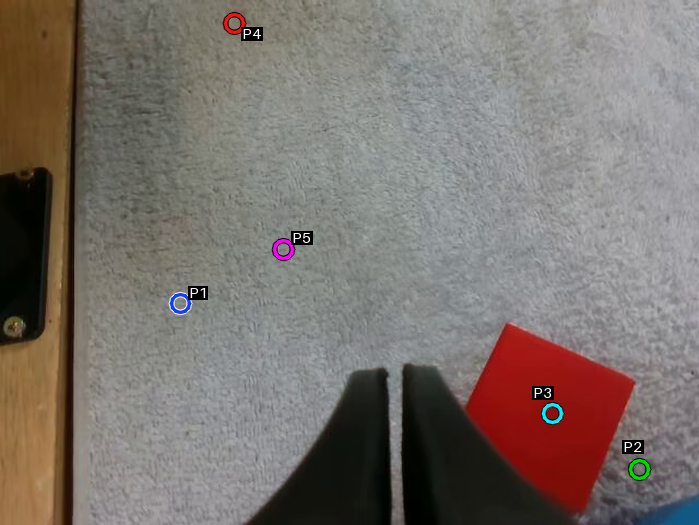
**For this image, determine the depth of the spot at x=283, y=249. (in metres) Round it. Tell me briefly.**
Roughly 0.26 m from the viewpoint.

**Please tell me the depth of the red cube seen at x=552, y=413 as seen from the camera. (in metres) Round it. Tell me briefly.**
That's 0.17 m.

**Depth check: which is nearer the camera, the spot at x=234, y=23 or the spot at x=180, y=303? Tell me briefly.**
The spot at x=180, y=303 is closer.

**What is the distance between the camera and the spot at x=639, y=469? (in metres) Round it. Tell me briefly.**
0.21 m, roughly.

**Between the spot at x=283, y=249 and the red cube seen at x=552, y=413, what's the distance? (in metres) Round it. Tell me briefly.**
0.13 m or so.

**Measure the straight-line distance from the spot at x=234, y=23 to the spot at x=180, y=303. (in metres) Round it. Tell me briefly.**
That's roughly 0.14 m.

